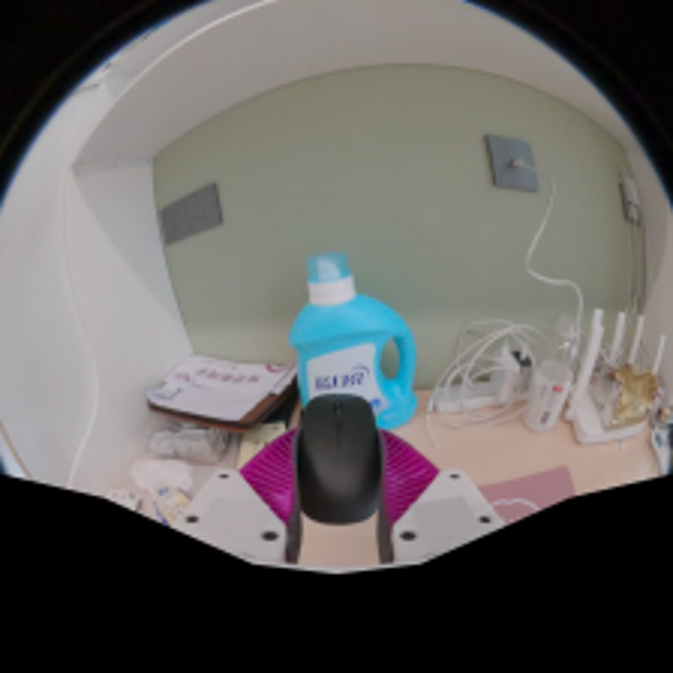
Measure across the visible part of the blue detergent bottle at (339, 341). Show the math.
Physical size ≈ 16.7 cm
Opposite edges: (293, 344), (413, 338)
Apparent size = √((413 - 293)² + (344 - 338)²) = 120 px
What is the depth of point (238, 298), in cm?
49.2
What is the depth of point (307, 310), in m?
0.336
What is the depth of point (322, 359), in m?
0.339
